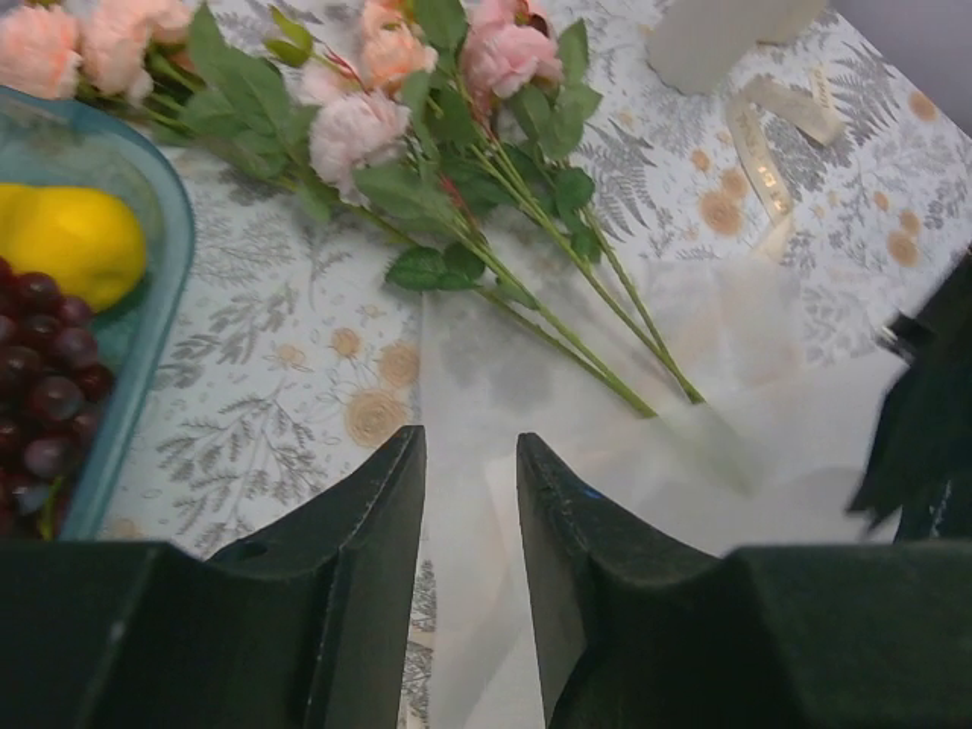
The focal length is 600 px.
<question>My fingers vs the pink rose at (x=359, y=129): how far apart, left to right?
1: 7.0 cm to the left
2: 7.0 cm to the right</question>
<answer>1</answer>
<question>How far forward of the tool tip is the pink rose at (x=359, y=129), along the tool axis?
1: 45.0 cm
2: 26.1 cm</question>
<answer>2</answer>
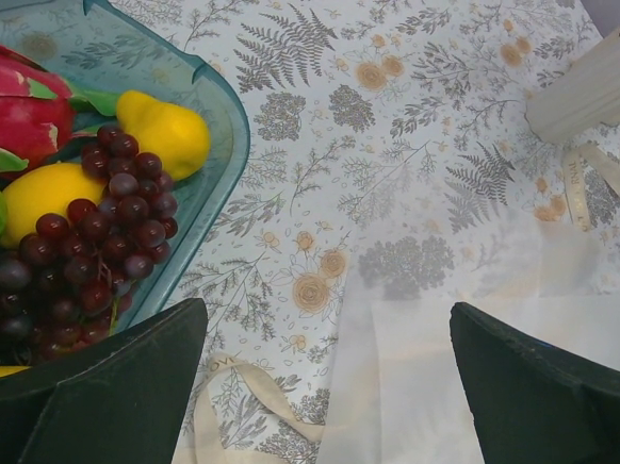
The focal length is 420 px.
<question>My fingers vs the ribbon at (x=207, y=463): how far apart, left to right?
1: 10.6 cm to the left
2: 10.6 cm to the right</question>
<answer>1</answer>
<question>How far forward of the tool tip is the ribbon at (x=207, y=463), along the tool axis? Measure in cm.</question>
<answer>1.2 cm</answer>
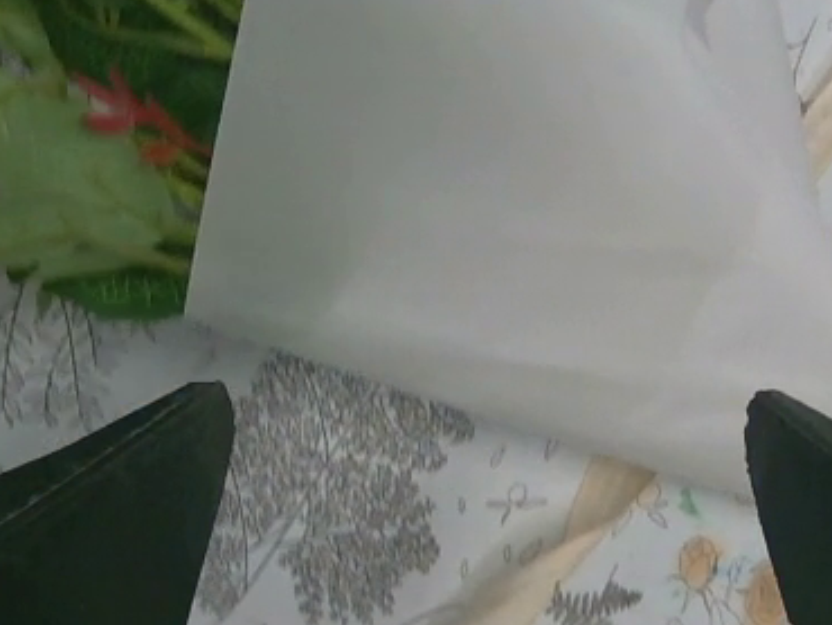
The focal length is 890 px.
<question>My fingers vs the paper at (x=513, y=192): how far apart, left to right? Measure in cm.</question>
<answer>0.6 cm to the right</answer>
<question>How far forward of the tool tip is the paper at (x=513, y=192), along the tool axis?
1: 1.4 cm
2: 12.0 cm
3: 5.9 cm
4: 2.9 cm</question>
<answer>3</answer>
